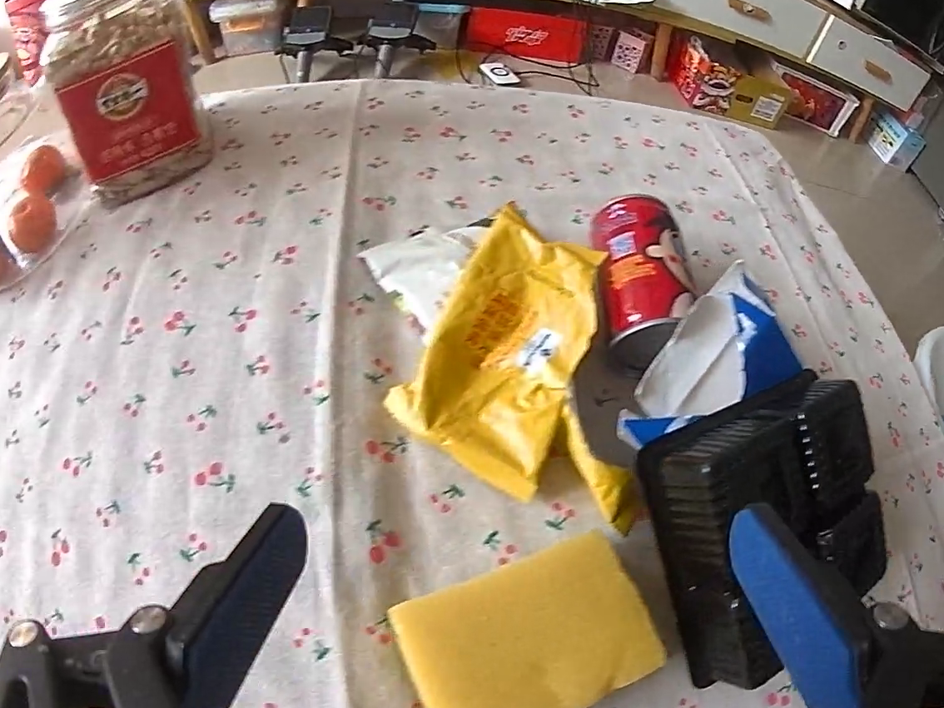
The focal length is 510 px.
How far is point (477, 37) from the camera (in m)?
1.014
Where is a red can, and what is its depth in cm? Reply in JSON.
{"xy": [646, 284], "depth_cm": 22.7}
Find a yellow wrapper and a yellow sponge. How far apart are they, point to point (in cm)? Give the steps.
Yellow wrapper: at (517, 325), depth ≈ 23.2 cm
Yellow sponge: at (507, 651), depth ≈ 15.2 cm
Difference across the image ≈ 11.4 cm
Depth difference = 23.2 − 15.2 = 8.0 cm
Straight-line distance = √(difference across the image² + depth difference²) = √(11.4² + 8.0²) = 13.9 cm
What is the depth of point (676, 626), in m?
0.192
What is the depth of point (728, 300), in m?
0.215
